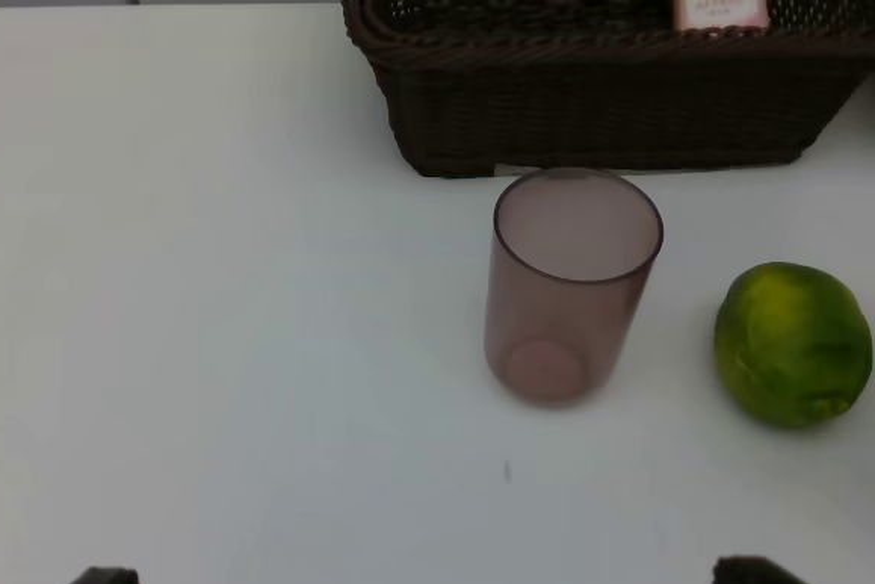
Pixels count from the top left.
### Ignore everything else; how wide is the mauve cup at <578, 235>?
About 6.2 centimetres

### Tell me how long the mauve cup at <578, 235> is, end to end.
About 10.5 centimetres

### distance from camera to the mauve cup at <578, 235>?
About 39.4 centimetres

